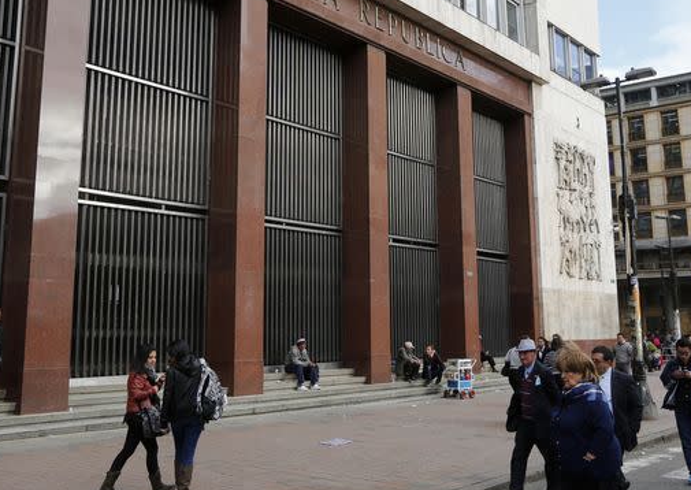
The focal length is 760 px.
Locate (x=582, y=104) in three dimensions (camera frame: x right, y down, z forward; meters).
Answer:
(9.83, -5.90, 32.94)

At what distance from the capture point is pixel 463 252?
23.9 meters

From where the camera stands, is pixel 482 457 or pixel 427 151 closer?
pixel 482 457

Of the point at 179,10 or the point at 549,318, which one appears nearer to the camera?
the point at 179,10

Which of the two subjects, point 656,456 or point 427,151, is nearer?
point 656,456

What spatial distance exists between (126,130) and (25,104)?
2.39 metres

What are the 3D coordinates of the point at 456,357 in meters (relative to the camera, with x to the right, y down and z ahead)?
(3.25, 3.35, 23.38)

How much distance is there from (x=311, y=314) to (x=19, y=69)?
9188mm

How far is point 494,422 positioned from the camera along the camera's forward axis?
1505 cm

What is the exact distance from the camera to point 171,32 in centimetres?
1617

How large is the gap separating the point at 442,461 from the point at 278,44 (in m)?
12.1

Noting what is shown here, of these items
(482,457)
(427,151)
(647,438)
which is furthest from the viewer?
(427,151)

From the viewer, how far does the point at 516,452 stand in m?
8.36

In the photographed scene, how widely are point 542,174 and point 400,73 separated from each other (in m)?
8.83

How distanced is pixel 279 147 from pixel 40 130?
7.12 meters

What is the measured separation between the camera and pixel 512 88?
91.4ft

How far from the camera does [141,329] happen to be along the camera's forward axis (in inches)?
583

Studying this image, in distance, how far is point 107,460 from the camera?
9690 millimetres

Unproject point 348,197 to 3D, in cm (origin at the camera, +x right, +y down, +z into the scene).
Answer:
(5, -127, 2046)

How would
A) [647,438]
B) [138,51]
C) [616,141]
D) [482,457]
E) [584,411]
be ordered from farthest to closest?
[616,141], [138,51], [647,438], [482,457], [584,411]

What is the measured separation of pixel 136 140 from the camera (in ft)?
49.7

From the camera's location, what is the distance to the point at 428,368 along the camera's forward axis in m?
20.7

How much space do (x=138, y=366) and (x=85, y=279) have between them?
271 inches
